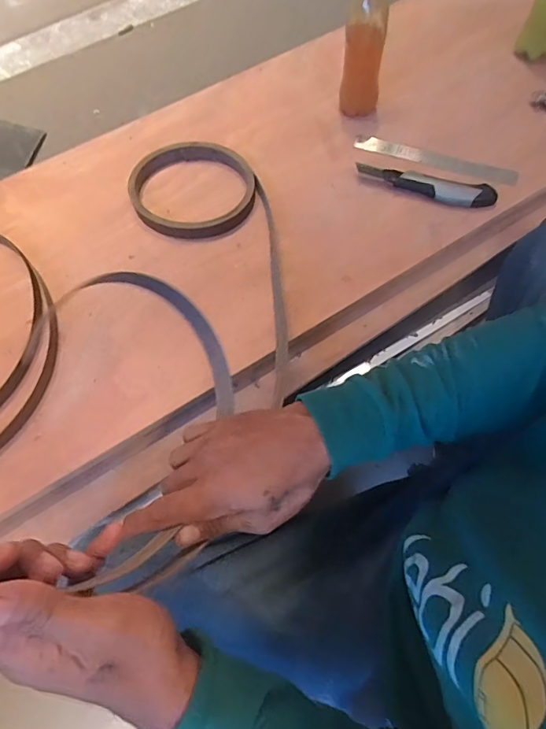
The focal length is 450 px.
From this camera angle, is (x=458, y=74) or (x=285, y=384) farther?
(x=458, y=74)

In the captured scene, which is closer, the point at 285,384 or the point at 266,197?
the point at 285,384

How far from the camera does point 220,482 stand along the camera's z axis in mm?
331

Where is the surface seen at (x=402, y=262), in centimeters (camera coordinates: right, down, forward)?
(16.8, -13.2, 58.5)

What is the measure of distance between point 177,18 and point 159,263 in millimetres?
519

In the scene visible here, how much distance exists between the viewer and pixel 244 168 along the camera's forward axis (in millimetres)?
654

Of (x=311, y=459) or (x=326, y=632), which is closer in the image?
(x=311, y=459)

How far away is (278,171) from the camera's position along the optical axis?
65.0 centimetres

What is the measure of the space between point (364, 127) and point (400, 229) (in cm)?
19.8

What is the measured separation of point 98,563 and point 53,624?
0.252ft

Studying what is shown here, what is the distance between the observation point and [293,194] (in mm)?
640

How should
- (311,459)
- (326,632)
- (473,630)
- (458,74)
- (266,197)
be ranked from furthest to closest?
(458,74) → (266,197) → (326,632) → (311,459) → (473,630)

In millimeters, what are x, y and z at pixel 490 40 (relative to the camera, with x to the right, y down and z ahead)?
(349, -520, 726)

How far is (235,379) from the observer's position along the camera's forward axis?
22.16 inches

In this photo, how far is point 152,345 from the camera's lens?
21.85 inches

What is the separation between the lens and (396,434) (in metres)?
0.352

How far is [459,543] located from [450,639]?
94mm

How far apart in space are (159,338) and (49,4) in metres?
0.771

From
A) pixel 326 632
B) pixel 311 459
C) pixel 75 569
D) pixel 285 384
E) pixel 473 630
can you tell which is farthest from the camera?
pixel 285 384

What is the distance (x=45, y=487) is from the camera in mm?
496

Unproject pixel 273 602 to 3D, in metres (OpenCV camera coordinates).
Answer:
(0.000, 0.213, 0.404)

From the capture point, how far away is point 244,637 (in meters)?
0.388

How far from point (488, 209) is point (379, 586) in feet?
1.627
